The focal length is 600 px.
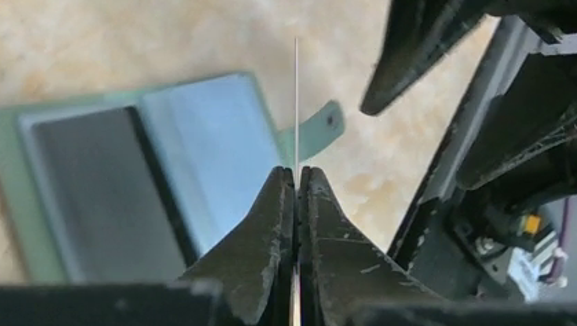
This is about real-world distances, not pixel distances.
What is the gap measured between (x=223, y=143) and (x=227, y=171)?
0.015 m

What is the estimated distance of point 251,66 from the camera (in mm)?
364

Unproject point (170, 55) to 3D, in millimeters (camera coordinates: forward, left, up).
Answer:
(324, 65, 59)

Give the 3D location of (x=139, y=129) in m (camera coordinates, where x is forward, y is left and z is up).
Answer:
(0.287, 0.071, 0.016)

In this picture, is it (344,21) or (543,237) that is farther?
(543,237)

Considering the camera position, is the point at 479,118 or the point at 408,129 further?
the point at 479,118

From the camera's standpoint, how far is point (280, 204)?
115 mm

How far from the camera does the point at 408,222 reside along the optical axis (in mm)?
426

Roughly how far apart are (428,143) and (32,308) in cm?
45.8

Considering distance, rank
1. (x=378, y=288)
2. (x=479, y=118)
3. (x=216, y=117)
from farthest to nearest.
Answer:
(x=479, y=118), (x=216, y=117), (x=378, y=288)

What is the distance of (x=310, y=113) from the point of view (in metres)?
0.387

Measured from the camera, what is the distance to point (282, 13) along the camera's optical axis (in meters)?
0.402

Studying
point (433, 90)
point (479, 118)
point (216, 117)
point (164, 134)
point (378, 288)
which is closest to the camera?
point (378, 288)

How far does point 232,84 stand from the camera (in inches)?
13.13

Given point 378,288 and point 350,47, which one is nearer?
point 378,288

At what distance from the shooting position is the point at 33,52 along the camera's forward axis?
0.889ft

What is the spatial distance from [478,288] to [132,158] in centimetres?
28.1

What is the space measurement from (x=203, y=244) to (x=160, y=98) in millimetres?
75

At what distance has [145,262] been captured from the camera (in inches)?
10.53

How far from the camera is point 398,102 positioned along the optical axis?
46.3 centimetres

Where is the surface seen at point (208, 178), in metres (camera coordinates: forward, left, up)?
(0.305, 0.040, -0.007)

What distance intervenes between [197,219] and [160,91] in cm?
6.7

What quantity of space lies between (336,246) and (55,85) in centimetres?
21.9
